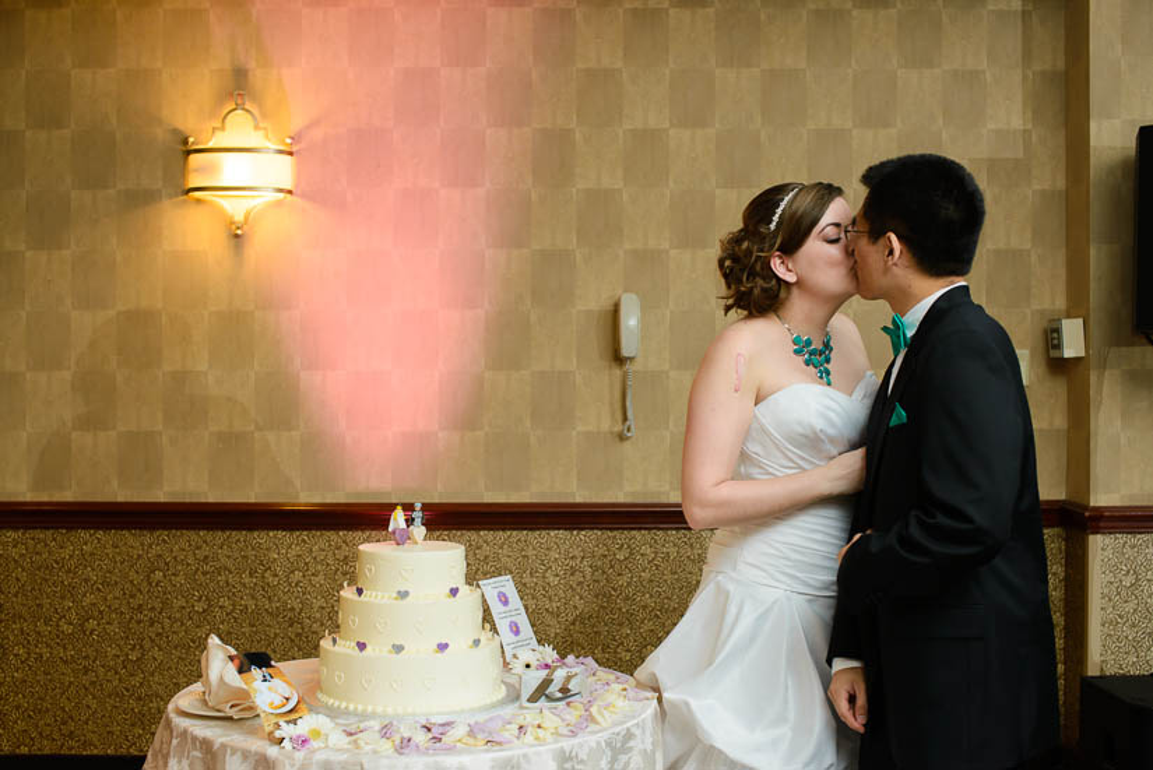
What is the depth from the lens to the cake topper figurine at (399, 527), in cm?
263.4
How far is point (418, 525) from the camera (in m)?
2.68
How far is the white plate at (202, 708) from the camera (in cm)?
251.4
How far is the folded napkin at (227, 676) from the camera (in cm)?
244.5
